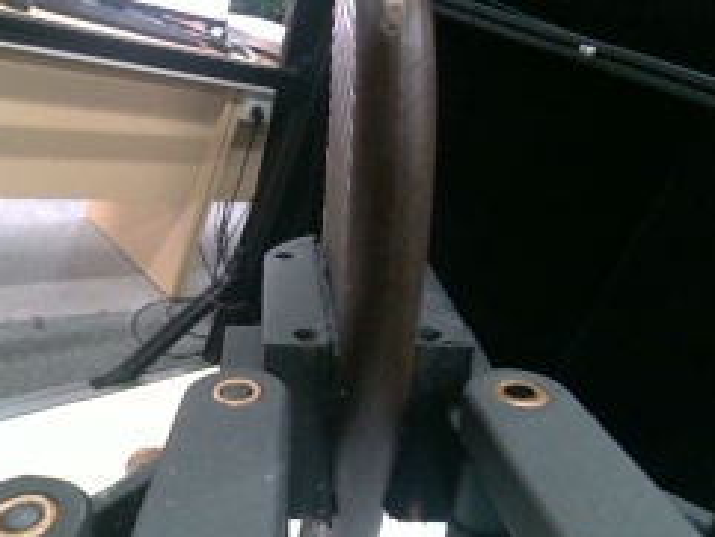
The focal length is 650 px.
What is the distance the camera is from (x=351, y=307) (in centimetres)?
7.8

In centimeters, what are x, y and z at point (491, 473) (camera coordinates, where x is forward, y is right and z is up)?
(7.2, 1.4, -2.2)

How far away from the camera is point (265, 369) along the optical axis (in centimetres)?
8.5

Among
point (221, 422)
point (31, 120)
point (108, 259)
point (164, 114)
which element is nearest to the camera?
point (221, 422)

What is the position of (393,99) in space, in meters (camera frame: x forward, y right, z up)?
(0.069, 0.004, 0.018)

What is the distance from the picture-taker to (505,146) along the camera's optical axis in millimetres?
1235

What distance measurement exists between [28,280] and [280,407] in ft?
6.253

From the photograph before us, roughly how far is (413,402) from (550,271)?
117.2 cm

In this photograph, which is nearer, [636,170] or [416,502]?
[416,502]

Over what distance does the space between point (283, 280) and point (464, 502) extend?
46 millimetres

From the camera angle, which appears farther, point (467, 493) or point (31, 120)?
point (31, 120)

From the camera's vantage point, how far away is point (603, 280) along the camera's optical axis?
115.6 centimetres

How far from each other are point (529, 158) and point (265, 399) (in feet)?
3.925

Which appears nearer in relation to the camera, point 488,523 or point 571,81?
point 488,523

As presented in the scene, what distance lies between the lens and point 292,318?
3.63 inches

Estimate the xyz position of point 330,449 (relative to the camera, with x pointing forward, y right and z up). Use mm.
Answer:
(86, -4, -24)

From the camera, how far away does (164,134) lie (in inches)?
65.29

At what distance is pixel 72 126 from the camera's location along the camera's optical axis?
57.39 inches

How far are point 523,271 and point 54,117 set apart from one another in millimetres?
1075

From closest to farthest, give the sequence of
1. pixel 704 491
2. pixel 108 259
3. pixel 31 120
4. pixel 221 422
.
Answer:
pixel 221 422, pixel 704 491, pixel 31 120, pixel 108 259

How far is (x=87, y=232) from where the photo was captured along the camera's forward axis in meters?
2.103

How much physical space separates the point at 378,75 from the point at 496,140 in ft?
4.004

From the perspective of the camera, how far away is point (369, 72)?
69 mm
